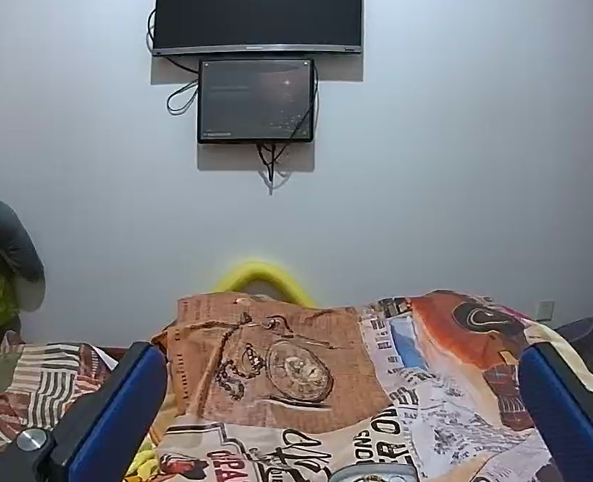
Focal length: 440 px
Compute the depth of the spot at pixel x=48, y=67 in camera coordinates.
Close to 1.44 metres.
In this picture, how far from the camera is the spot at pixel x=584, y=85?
1.52 metres or so.
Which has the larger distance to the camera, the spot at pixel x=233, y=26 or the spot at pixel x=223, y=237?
My answer is the spot at pixel x=223, y=237.
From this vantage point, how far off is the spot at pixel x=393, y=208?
Estimated at 1.60 metres.
